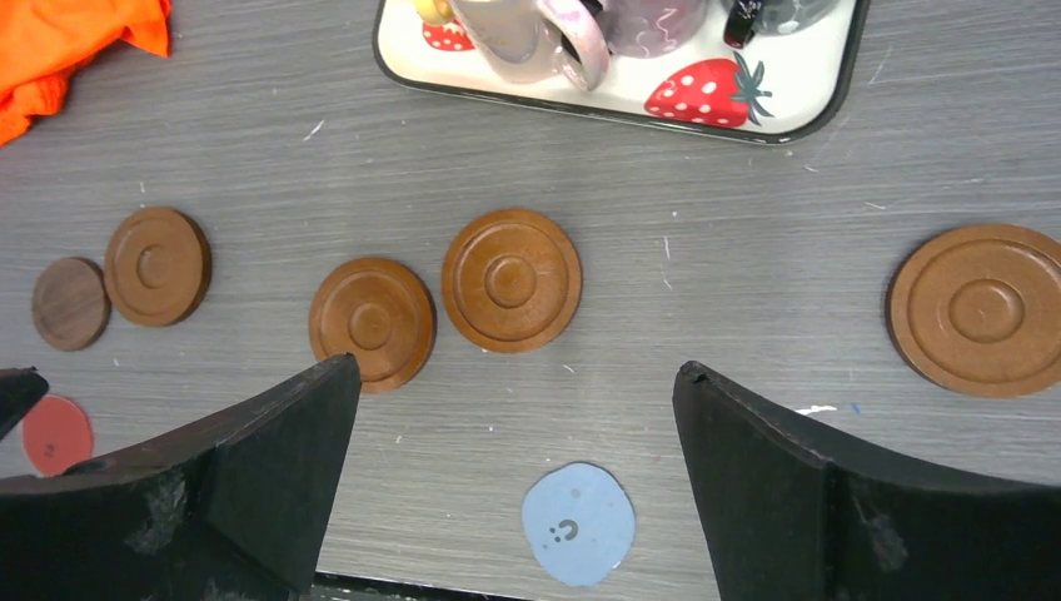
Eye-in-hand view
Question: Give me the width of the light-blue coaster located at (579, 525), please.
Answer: roughly 8.3 centimetres

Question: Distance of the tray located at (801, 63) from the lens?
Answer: roughly 37.1 centimetres

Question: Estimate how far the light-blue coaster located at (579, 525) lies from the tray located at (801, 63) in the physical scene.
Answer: roughly 36.3 centimetres

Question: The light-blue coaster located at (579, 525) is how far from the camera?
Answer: roughly 39.9 centimetres

